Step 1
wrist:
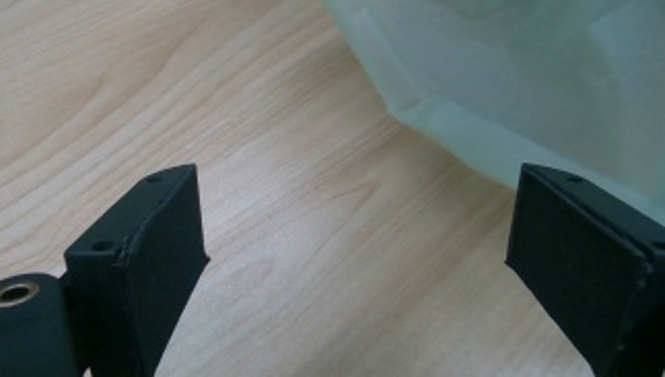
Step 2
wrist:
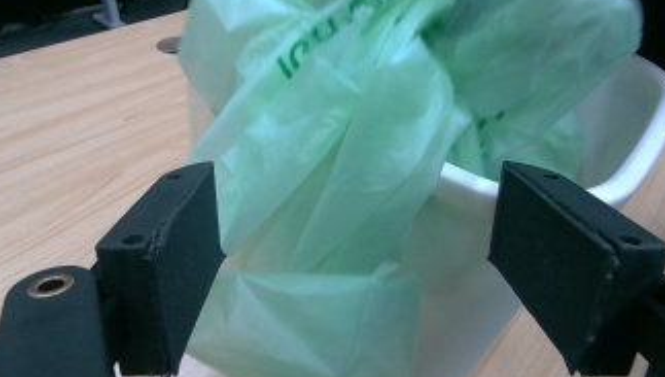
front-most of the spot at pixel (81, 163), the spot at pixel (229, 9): The spot at pixel (229, 9)
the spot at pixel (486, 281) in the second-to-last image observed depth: 15 centimeters
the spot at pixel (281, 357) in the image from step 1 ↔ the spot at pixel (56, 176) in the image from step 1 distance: 11 centimeters
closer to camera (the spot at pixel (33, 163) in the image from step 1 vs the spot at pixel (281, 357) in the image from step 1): The spot at pixel (281, 357) in the image from step 1
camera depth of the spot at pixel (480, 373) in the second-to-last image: 13 centimeters
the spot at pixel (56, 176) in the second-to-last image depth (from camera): 17 centimeters
